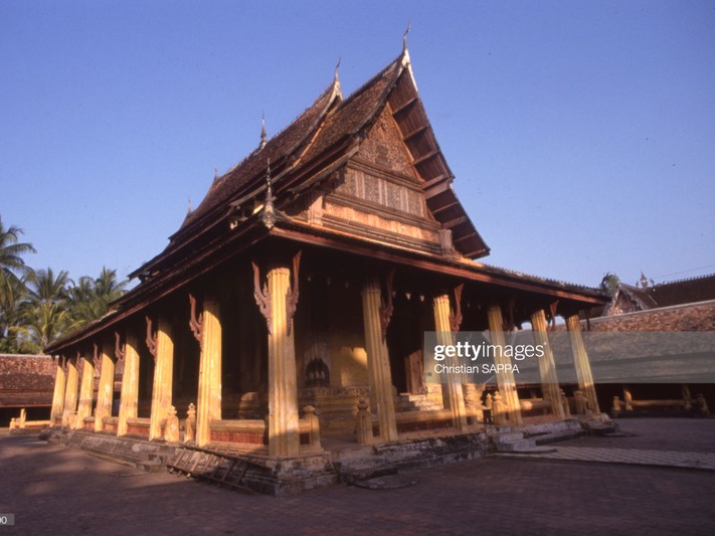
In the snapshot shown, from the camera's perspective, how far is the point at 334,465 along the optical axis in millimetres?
7235

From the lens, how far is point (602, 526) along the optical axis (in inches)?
177

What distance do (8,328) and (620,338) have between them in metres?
46.6

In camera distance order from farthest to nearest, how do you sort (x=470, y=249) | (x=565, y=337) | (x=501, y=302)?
(x=565, y=337)
(x=470, y=249)
(x=501, y=302)

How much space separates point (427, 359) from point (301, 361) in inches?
179

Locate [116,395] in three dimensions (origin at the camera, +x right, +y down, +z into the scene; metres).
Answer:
(-16.30, 8.61, 30.61)

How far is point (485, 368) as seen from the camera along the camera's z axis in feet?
56.1

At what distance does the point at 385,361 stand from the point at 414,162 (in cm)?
761

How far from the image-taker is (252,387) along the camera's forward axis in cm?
1140

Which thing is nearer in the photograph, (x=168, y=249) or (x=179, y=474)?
(x=179, y=474)

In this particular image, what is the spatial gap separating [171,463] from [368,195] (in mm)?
8027

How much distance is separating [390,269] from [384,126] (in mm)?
6205

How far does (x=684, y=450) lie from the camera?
9516 millimetres

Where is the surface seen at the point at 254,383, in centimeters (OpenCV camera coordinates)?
(-255, 287, 1137)

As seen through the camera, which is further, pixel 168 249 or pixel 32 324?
pixel 32 324

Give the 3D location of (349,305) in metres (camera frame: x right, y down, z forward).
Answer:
(-0.22, 0.98, 12.16)

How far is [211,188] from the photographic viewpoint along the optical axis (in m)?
20.4

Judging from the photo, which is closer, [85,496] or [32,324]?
[85,496]

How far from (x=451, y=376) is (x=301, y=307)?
3.86 meters

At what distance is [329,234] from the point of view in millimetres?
7895

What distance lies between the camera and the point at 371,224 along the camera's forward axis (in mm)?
12571

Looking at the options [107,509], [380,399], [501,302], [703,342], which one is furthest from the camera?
[703,342]

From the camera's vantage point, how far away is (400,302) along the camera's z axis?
1392 cm
